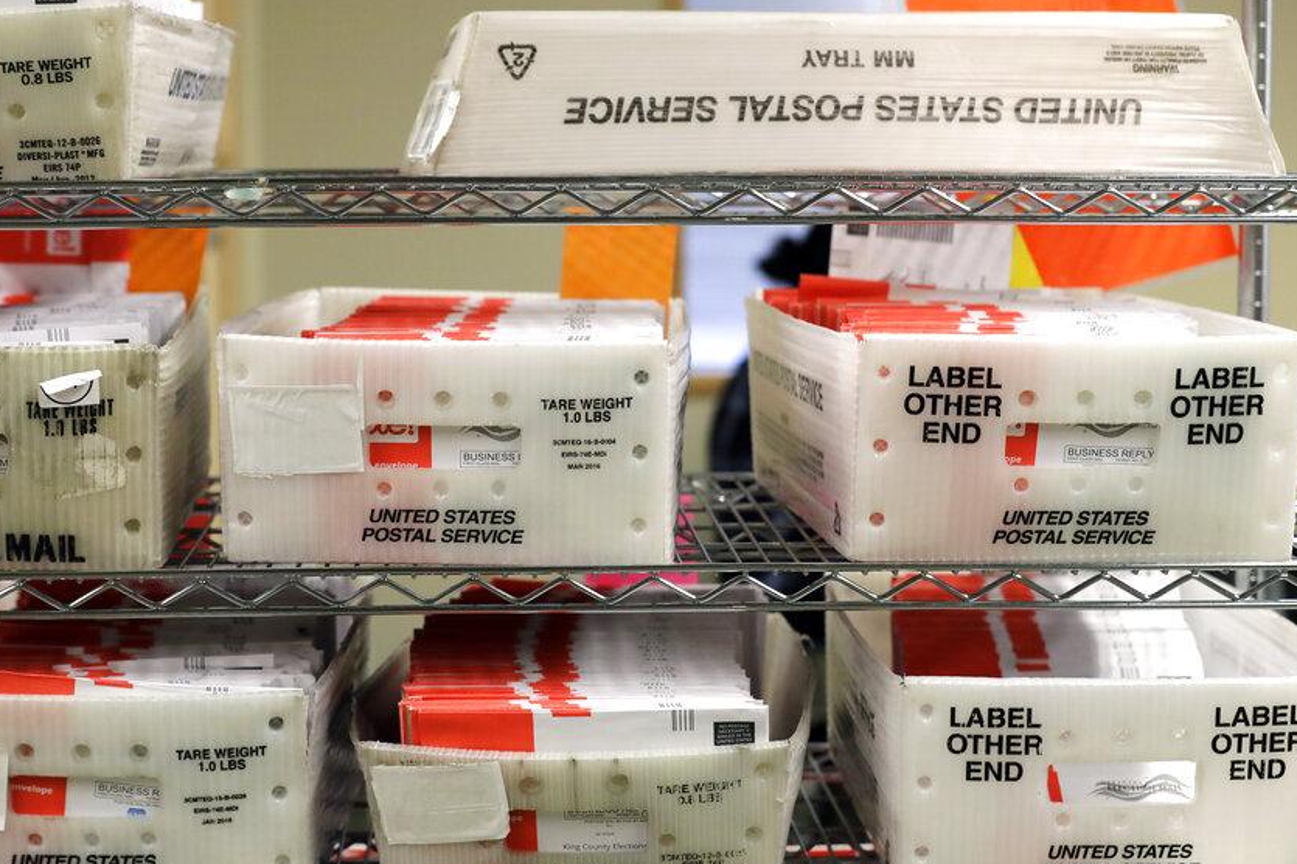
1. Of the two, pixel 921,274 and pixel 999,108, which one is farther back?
pixel 921,274
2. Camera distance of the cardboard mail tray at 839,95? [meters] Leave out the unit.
1.55
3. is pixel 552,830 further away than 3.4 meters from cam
no
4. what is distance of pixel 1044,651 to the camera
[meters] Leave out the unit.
1.66
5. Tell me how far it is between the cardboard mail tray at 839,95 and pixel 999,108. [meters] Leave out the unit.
0.11
